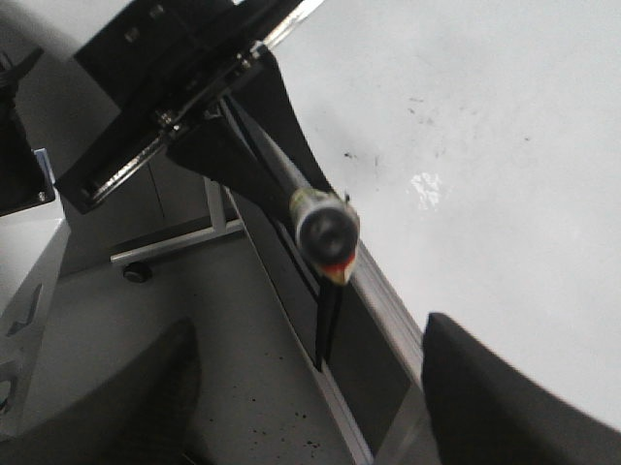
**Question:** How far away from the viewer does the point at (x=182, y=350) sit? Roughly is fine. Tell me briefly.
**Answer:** Depth: 10 centimetres.

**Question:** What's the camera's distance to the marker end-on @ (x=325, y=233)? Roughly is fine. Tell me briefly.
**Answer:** Looks like 16 centimetres.

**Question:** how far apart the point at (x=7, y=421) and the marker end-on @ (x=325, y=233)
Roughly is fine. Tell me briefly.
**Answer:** Around 53 centimetres.

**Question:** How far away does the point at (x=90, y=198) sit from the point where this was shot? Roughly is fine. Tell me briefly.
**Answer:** It's about 21 centimetres away.

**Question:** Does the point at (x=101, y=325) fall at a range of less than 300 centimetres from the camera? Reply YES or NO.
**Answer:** YES

